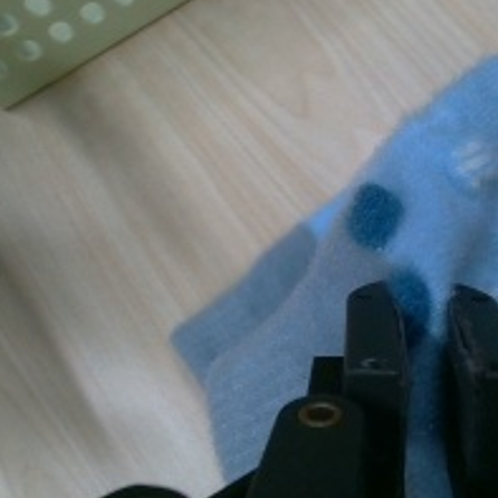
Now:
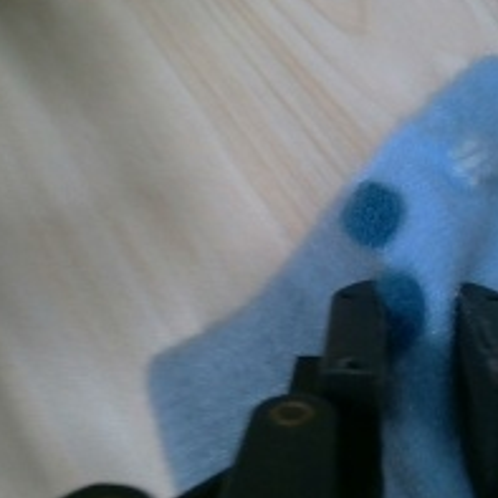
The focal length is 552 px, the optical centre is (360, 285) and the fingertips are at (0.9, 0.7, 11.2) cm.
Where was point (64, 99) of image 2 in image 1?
[106, 160]
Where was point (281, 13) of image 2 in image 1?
[253, 105]
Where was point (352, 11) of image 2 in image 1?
[299, 102]
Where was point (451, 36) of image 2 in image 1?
[364, 119]
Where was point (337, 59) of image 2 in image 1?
[291, 133]
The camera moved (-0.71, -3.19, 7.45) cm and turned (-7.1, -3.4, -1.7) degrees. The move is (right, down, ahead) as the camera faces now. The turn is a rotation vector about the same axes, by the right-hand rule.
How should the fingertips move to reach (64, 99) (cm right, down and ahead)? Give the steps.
In image 1: (106, 160)
Lens distortion: small
Corrected for the turn = (106, 160) rotated by (7.1, 3.4, 1.7) degrees = (141, 83)
Disparity in x = 141 - 64 = 77 px
Pixels from centre = 141 - 360 = -219 px
Depth = (focal length × move right - pixels from centre × move ahead) / disparity = (552 × (-0.71) - (-219) × 7.45) / 77 = (-391.92 - (-1631.55)) / 77 = 1239.63 / 77 = 16.1 cm
Right of the camera = (x - centre x) × depth / focal length = (64 - 360) × 16.1 / 552 = -8.6 cm
Down from the camera = (y - centre y) × depth / focal length = (99 - 285) × 16.1 / 552 = -5.4 cm
From the fingertips = (right, down, depth) - fingertips = (-8.6, -5.4, 16.1) - (0.9, 0.7, 11.2) = (-9.5, -6.1, 4.9) cm
If I closed now, would that point be between the fingertips? no
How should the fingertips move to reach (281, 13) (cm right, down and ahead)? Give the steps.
In image 1: (253, 105)
Lens distortion: small
Corrected for the turn = (253, 105) rotated by (7.1, 3.4, 1.7) degrees = (289, 25)
Disparity in y = 25 - 13 = 12 px
Pixels from centre = 25 - 285 = -260 px
Depth = (focal length × move down - pixels from centre × move ahead) / disparity = (552 × (-3.19) - (-260) × 7.45) / 12 = (-1760.88 - (-1937)) / 12 = 176.12 / 12 = 14.7 cm
Right of the camera = (x - centre x) × depth / focal length = (281 - 360) × 14.7 / 552 = -2.1 cm
Down from the camera = (y - centre y) × depth / focal length = (13 - 285) × 14.7 / 552 = -7.2 cm
From the fingertips = (right, down, depth) - fingertips = (-2.1, -7.2, 14.7) - (0.9, 0.7, 11.2) = (-3.0, -7.9, 3.5) cm
If I closed now, would that point be between the fingertips? no
